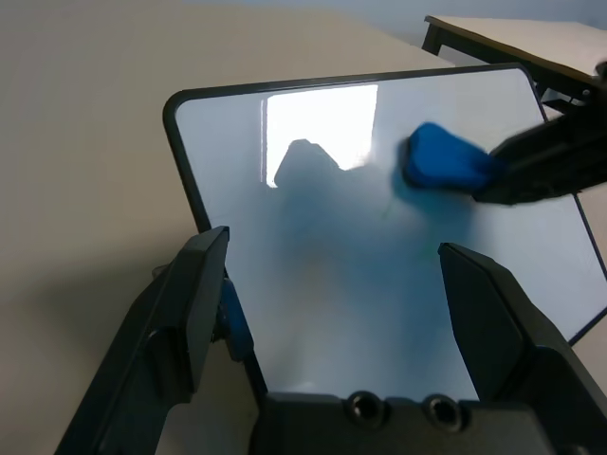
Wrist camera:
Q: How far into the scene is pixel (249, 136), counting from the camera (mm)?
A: 121 mm
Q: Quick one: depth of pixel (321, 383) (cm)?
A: 11.5 cm
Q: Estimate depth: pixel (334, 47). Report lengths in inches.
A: 18.9 in
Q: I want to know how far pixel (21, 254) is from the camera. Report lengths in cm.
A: 17.2 cm
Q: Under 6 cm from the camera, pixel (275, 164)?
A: no
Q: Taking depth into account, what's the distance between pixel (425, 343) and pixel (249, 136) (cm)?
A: 9.5 cm
